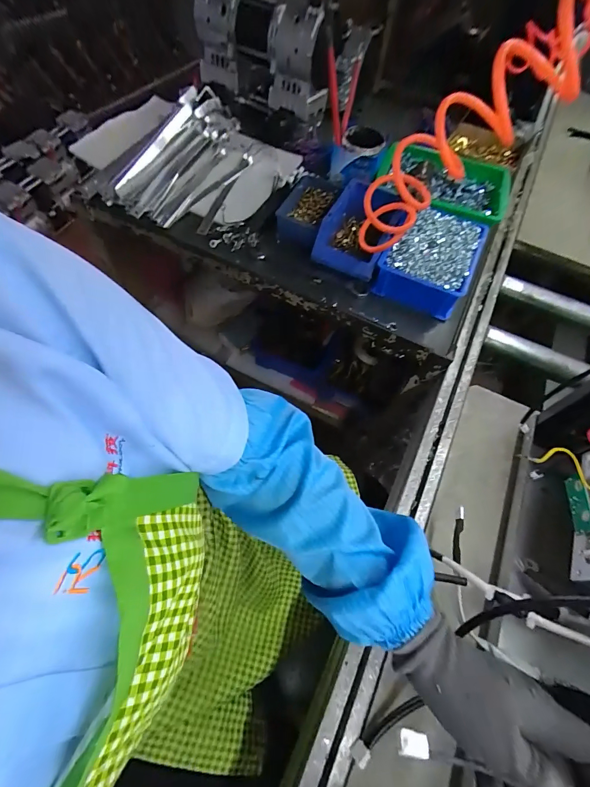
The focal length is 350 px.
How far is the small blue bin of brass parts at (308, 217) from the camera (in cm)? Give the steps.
Endpoints: (319, 176), (285, 242)
Real span: about 14.7 cm
Span in pixels = sqrt((319 - 285)^2 + (242 - 176)^2) = 74 px
Depth = focal length * real span / span in pixels = 350 * 14.7 / 74 = 69.5 cm
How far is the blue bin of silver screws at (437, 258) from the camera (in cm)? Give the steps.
Endpoints: (450, 213), (411, 310)
Real span: about 18.8 cm
Span in pixels = sqrt((450 - 411)^2 + (310 - 213)^2) = 105 px
Depth = focal length * real span / span in pixels = 350 * 18.8 / 105 = 62.7 cm
